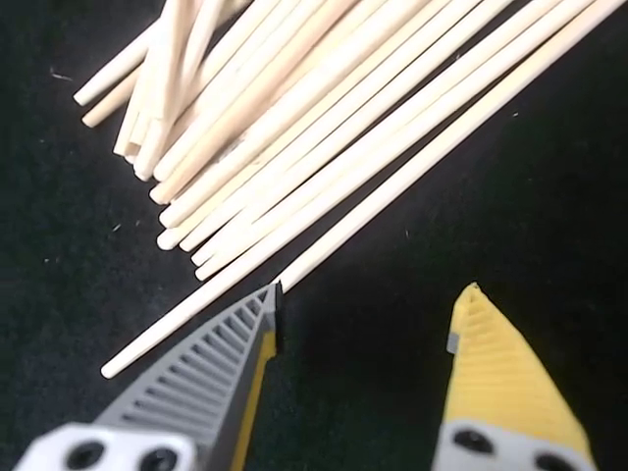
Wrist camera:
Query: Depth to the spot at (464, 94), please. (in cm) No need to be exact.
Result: Approximately 13 cm.
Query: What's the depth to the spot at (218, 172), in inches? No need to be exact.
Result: Approximately 5 in.
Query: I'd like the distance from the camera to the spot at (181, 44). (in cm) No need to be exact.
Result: Approximately 13 cm.
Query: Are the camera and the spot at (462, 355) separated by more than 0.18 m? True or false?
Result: False.
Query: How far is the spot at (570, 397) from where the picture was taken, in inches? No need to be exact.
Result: Approximately 5 in.
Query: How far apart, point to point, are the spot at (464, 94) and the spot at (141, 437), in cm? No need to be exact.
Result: Approximately 12 cm.
